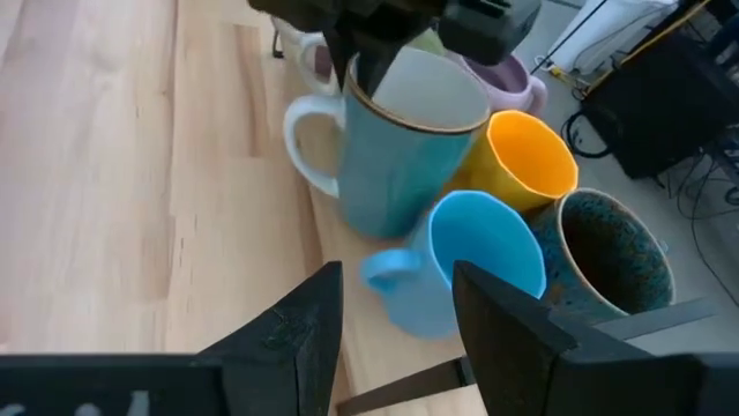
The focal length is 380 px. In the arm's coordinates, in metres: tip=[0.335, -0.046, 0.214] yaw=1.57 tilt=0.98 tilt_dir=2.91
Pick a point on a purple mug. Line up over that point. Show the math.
Purple mug: pixel (507, 80)
Where the gripper would land: (283, 385)
Gap right in the picture ≈ 0.152 m
Gap up in the picture ≈ 0.247 m
Picture right, in the arm's axes = (cos(yaw), sin(yaw)) = (cos(1.57), sin(1.57)) = (0.001, 1.000)
Picture up, in the arm's axes = (-sin(yaw), cos(yaw)) = (-1.000, 0.001)
Move = gap right · picture right + gap up · picture up = 0.152 · (0.001, 1.000) + 0.247 · (-1.000, 0.001) = (-0.247, 0.152) m
New position = tip + move = (0.335, -0.046) + (-0.247, 0.152) = (0.088, 0.106) m
Distance to move = √((-0.247)² + 0.152²) = 0.290 m
Already lined up (within 0.02 m)? 0.290 ≥ 0.02, so no
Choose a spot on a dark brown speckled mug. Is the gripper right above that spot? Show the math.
Dark brown speckled mug: pixel (611, 250)
Where the gripper would land: (283, 385)
Gap right in the picture ≈ 0.229 m
Gap up in the picture ≈ 0.093 m
Picture right, in the arm's axes = (cos(yaw), sin(yaw)) = (cos(1.57), sin(1.57)) = (0.001, 1.000)
Picture up, in the arm's axes = (-sin(yaw), cos(yaw)) = (-1.000, 0.001)
Move = gap right · picture right + gap up · picture up = 0.229 · (0.001, 1.000) + 0.093 · (-1.000, 0.001) = (-0.093, 0.229) m
New position = tip + move = (0.335, -0.046) + (-0.093, 0.229) = (0.242, 0.183) m
Distance to move = √((-0.093)² + 0.229²) = 0.247 m
Lined up (within 0.02 m)? 0.247 ≥ 0.02, so no
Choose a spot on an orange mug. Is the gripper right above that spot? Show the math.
Orange mug: pixel (525, 156)
Where the gripper would land: (283, 385)
Gap right in the picture ≈ 0.177 m
Gap up in the picture ≈ 0.183 m
Picture right, in the arm's axes = (cos(yaw), sin(yaw)) = (cos(1.57), sin(1.57)) = (0.001, 1.000)
Picture up, in the arm's axes = (-sin(yaw), cos(yaw)) = (-1.000, 0.001)
Move = gap right · picture right + gap up · picture up = 0.177 · (0.001, 1.000) + 0.183 · (-1.000, 0.001) = (-0.183, 0.177) m
New position = tip + move = (0.335, -0.046) + (-0.183, 0.177) = (0.152, 0.131) m
Distance to move = √((-0.183)² + 0.177²) = 0.255 m
Lined up (within 0.02 m)? 0.255 ≥ 0.02, so no
